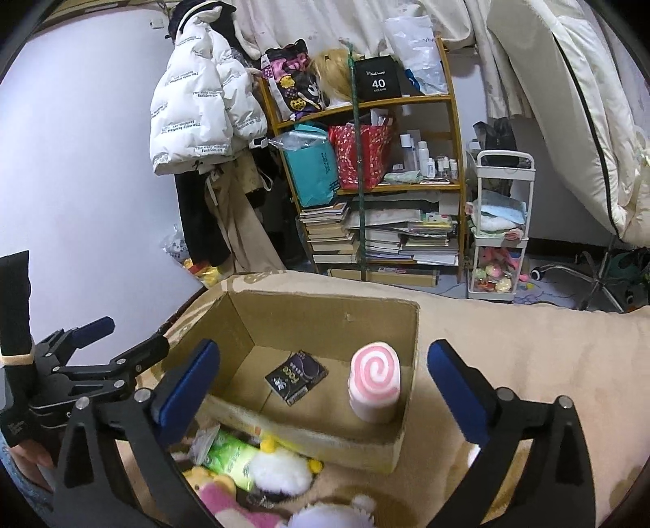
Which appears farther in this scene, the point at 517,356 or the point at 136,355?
the point at 517,356

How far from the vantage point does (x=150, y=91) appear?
2.644 feet

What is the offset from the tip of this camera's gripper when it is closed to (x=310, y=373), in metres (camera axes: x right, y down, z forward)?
(-0.018, 0.089, 0.157)

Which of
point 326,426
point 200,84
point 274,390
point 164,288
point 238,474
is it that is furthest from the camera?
point 164,288

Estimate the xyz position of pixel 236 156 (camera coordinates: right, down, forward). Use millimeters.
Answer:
(-382, -493, 968)

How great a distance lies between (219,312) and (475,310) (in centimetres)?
37.6

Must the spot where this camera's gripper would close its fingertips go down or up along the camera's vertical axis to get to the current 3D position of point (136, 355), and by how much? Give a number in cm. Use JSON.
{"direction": "down", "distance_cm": 2.1}

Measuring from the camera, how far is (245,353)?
1.158ft

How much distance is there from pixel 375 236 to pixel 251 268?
0.622 metres

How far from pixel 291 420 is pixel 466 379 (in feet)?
0.824

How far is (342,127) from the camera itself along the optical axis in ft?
2.652

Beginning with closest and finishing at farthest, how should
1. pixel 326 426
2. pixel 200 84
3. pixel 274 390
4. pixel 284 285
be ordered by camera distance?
pixel 326 426
pixel 274 390
pixel 284 285
pixel 200 84

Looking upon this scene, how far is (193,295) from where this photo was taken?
127.8 cm

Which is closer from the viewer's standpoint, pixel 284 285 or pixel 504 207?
pixel 284 285

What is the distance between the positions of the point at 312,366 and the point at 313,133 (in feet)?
2.731

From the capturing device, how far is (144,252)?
0.985m

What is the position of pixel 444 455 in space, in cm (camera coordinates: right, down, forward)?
(12.5, 19.3, 18.3)

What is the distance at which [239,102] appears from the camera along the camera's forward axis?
72.2 cm

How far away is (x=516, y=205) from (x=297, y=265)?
1.062 metres

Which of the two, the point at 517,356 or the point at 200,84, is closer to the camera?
the point at 517,356

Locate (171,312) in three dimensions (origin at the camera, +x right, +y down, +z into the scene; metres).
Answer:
(-0.827, 0.235, 1.164)

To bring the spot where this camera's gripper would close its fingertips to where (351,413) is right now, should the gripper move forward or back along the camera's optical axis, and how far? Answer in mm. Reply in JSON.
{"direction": "forward", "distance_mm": 123}

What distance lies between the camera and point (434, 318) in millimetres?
350

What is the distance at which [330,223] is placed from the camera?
104.1 cm

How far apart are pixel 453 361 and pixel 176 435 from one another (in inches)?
4.13

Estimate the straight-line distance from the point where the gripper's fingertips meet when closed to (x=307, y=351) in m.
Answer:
0.217

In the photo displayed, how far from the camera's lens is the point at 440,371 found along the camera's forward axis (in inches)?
3.60
